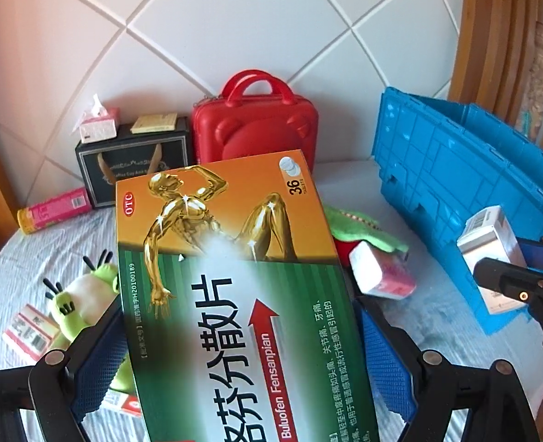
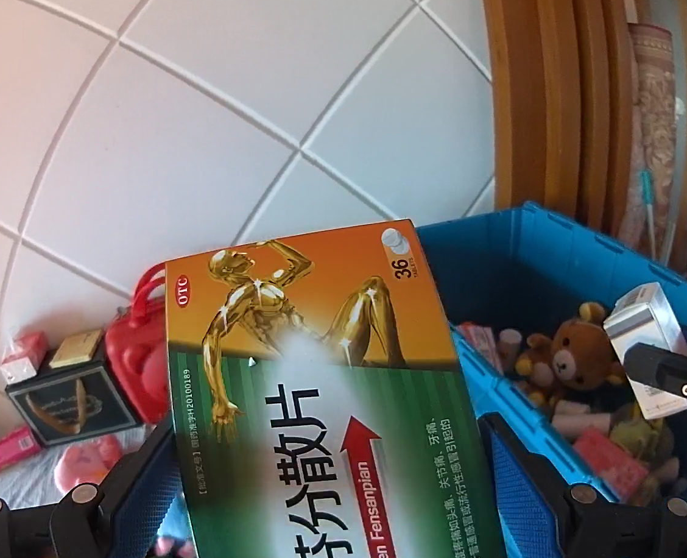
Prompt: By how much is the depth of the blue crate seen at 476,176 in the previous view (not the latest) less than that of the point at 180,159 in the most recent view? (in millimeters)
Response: 218

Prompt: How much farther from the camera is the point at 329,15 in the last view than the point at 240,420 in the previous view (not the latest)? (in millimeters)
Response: 525

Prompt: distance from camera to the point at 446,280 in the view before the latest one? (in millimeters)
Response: 553

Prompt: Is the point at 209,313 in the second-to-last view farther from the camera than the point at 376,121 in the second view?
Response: No.

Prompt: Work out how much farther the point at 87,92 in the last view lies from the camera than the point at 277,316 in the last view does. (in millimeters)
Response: 397

